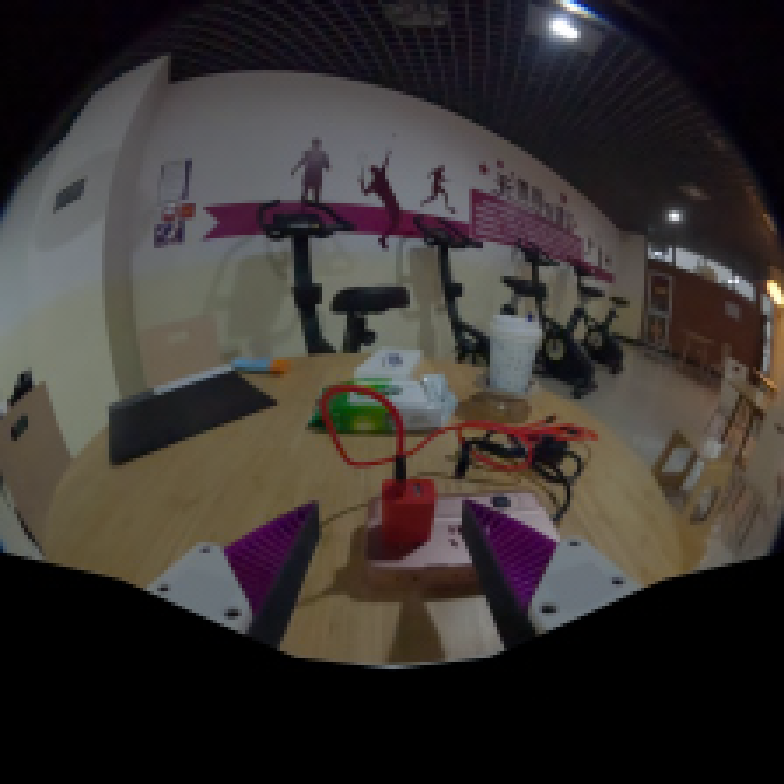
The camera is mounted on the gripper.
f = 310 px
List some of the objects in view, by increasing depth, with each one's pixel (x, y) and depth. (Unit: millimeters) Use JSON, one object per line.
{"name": "red charger", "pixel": [407, 505], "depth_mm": 200}
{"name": "black folder", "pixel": [141, 425], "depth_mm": 382}
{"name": "red cable", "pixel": [530, 435], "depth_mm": 386}
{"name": "green wipes package", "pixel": [425, 404], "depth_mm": 433}
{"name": "white plastic cup", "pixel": [516, 341], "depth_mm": 437}
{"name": "white box", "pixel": [390, 362], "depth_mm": 649}
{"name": "wooden chair", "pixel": [173, 351], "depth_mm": 1078}

